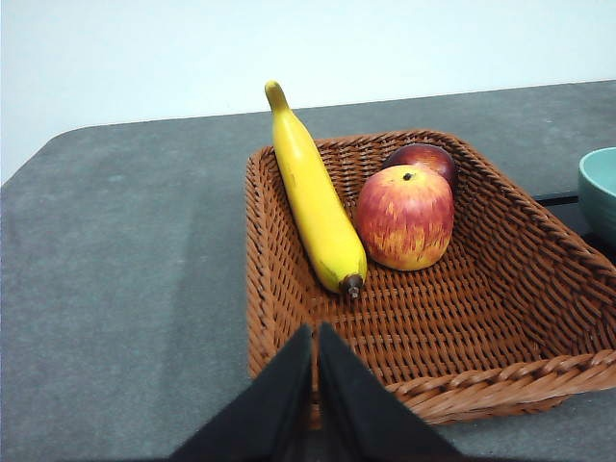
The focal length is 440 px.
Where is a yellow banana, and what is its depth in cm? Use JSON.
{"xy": [332, 244], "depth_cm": 28.6}
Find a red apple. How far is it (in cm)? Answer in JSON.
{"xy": [405, 204], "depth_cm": 29.1}
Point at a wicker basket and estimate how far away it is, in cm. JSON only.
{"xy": [501, 329], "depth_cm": 27.4}
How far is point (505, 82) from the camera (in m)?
0.73
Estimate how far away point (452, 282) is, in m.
0.31
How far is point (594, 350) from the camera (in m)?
0.23
